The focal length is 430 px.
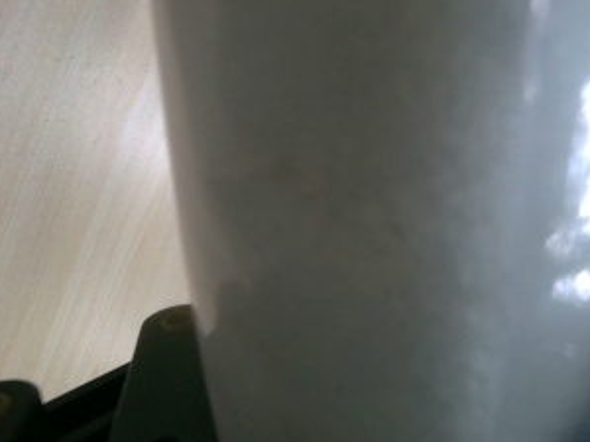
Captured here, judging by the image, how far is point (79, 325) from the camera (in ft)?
0.912

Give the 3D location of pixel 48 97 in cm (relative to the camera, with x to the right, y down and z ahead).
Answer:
(-10.0, -5.1, 18.5)

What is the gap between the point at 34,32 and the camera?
0.168m

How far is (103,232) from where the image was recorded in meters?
0.264

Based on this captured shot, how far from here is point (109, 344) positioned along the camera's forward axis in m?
0.328

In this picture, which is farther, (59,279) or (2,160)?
(59,279)

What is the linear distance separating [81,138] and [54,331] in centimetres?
11.3

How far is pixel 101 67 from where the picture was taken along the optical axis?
0.208m

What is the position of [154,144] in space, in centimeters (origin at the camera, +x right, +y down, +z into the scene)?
(-8.9, -4.9, 28.3)

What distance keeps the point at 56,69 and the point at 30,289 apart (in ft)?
0.349

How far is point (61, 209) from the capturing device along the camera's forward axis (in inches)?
8.68

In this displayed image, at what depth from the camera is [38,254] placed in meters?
0.217

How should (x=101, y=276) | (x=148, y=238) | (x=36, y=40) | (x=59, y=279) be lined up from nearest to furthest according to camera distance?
(x=36, y=40) → (x=59, y=279) → (x=101, y=276) → (x=148, y=238)

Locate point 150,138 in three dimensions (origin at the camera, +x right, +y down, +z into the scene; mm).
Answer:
(-88, -51, 275)

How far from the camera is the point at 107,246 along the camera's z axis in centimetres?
27.4

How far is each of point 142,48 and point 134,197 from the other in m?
0.094

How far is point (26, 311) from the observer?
225 millimetres

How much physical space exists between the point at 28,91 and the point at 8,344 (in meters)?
0.125

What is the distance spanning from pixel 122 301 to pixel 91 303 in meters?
0.041

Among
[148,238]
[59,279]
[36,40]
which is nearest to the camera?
[36,40]

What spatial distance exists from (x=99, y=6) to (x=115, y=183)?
9.7 centimetres

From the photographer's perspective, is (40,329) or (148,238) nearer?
(40,329)

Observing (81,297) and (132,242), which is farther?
(132,242)
